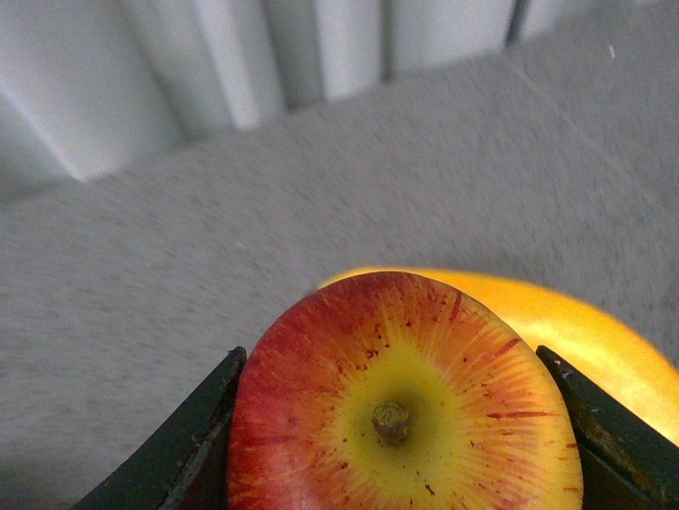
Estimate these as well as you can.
Operator: What's the depth to the apple at (405, 409)?
(A) 258 mm
(B) 73 mm
(C) 137 mm
(D) 39 mm
Robot: B
Operator: If I'm looking through this camera, how far away is the point at (442, 228)?
(A) 497 mm
(B) 73 mm
(C) 138 mm
(D) 262 mm
Robot: D
Operator: Find the real distance, not the image one, between the apple at (405, 409) and the point at (477, 429). In millimeters, please.
Robot: 12 mm
